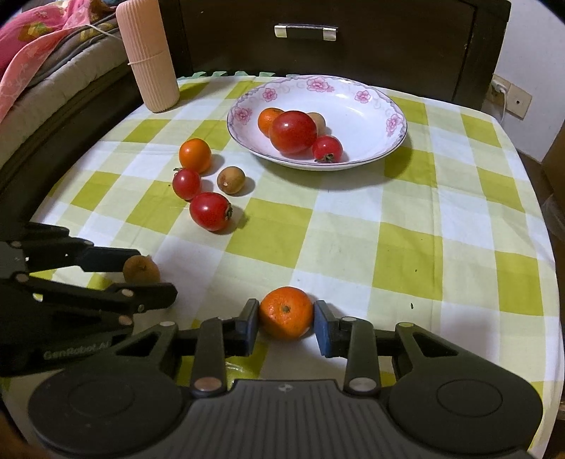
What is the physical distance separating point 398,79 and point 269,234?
0.302 metres

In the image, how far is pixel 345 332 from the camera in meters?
0.099

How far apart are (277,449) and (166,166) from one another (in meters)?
0.278

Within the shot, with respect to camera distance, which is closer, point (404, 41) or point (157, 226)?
point (157, 226)

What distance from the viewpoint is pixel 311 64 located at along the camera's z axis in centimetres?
32.8

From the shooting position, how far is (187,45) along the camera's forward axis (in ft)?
1.135

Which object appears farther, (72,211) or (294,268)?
(72,211)

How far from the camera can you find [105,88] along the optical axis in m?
0.295

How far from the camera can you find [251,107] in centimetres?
26.7

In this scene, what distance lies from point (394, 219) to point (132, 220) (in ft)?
0.766

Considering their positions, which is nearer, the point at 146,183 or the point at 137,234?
the point at 137,234

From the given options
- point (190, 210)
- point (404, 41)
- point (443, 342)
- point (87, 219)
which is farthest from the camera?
point (404, 41)

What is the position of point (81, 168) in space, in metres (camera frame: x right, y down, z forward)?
(-0.276, -0.104, 0.267)

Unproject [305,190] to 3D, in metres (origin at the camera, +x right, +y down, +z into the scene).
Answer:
(0.017, -0.048, 0.224)

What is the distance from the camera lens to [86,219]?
0.722 feet

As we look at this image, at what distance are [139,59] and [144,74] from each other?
0.082ft

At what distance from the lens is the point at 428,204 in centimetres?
20.7

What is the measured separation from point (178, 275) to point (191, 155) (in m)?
0.111

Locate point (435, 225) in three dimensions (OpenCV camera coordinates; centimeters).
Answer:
(12.7, -1.7, 19.5)

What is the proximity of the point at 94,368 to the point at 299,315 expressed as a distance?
0.325 ft

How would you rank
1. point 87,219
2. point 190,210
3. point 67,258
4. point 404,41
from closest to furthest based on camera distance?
point 67,258, point 190,210, point 87,219, point 404,41

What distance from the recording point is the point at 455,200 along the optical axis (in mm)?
207

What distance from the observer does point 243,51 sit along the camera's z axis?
1.109 feet
